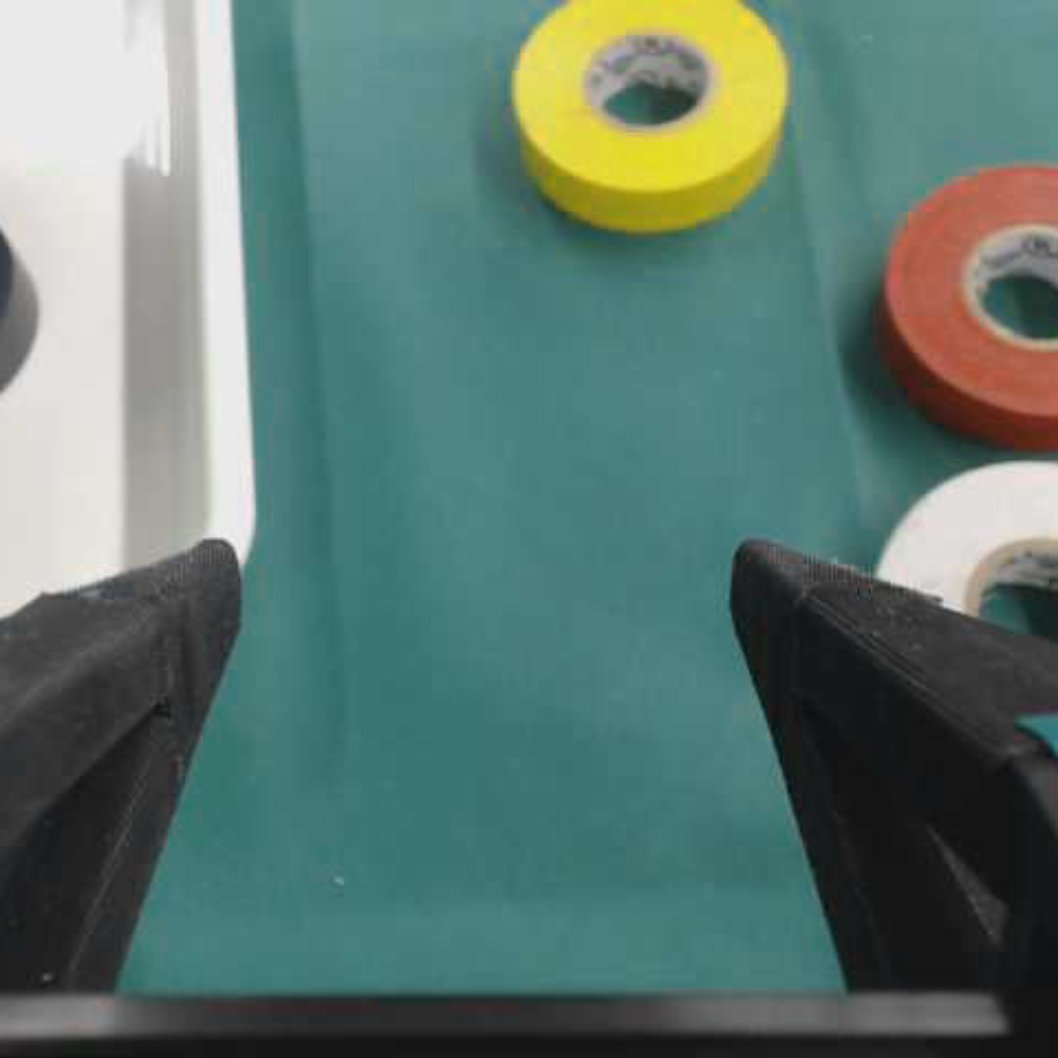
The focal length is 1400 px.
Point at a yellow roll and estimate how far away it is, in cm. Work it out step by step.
Pixel: (624, 177)
Endpoints: (516, 116), (783, 116)
Apparent size = 783 - 516 = 267 px
True size ~ 7.2 cm
Depth = focal length * true size / apparent size = 1400 * 7.2 / 267 = 37.8 cm
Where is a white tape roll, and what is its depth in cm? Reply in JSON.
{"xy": [1054, 527], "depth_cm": 31.8}
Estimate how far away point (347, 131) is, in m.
0.409
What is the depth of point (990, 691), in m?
0.108
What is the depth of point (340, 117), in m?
0.411
